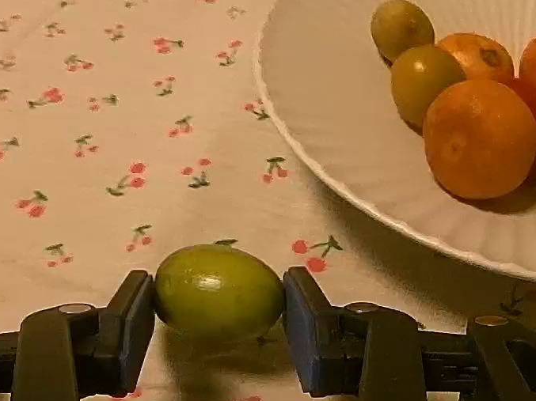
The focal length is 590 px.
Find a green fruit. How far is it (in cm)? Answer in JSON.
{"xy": [212, 292], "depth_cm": 12.9}
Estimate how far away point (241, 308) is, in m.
0.128
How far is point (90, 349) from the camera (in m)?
0.094
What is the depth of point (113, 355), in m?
0.093
